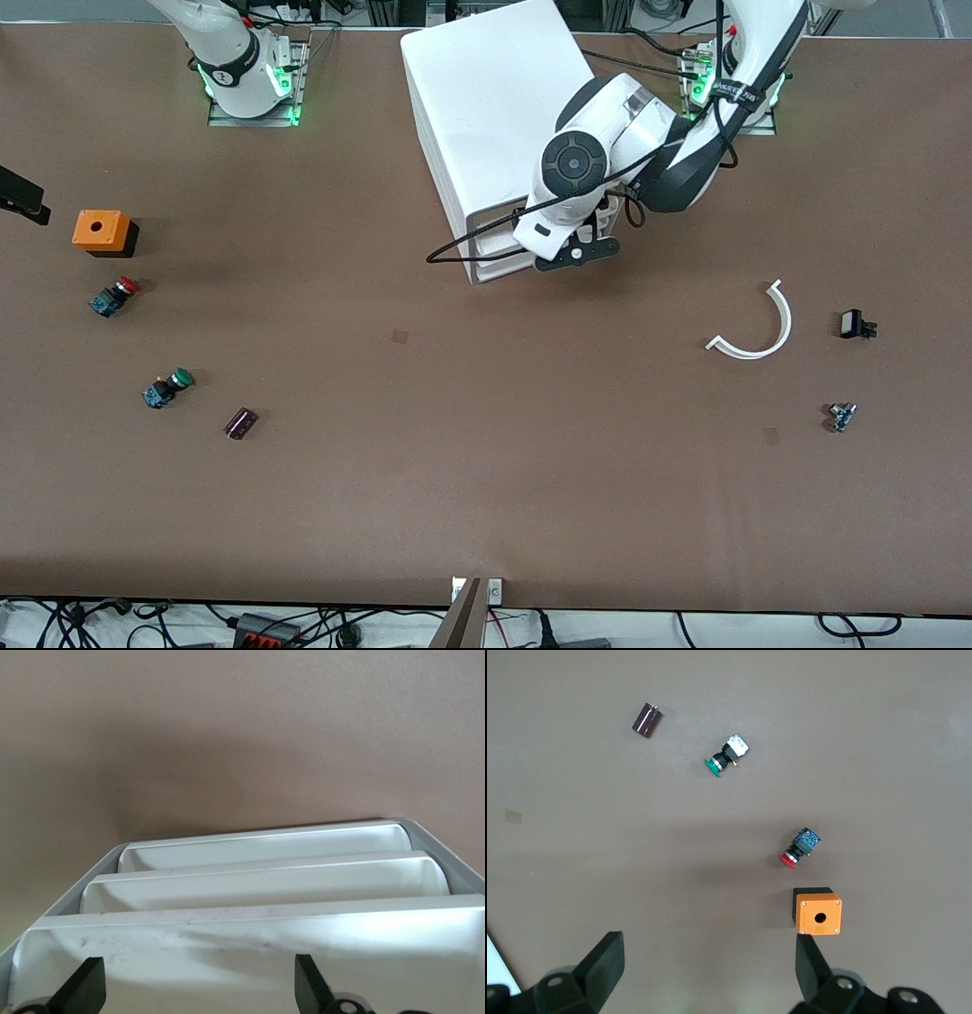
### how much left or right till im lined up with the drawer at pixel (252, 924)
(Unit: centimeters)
Right: 2.6 centimeters.

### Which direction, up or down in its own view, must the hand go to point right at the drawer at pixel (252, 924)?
Up.

